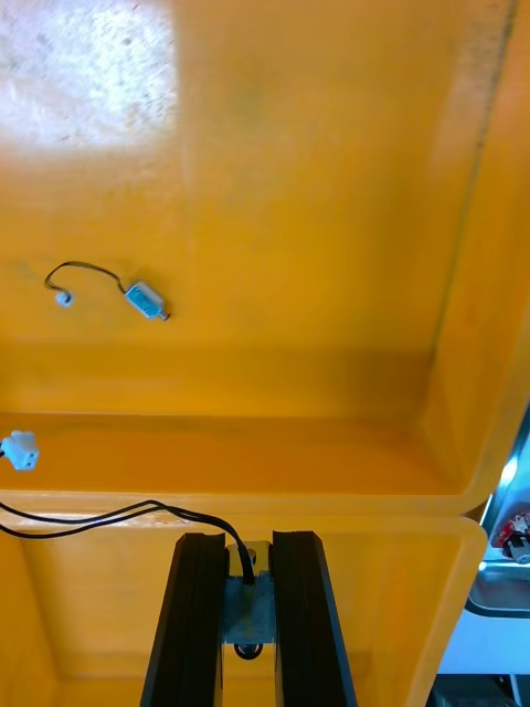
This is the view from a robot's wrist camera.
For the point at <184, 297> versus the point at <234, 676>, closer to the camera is the point at <184, 297>.
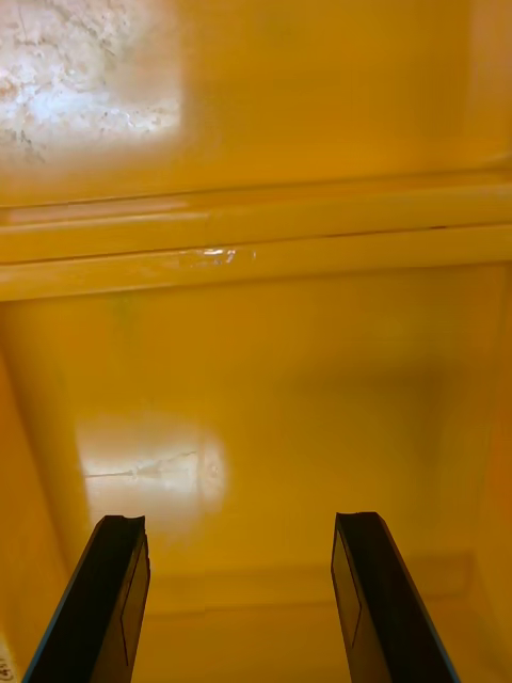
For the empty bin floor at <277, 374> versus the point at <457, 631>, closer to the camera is the empty bin floor at <277, 374>.
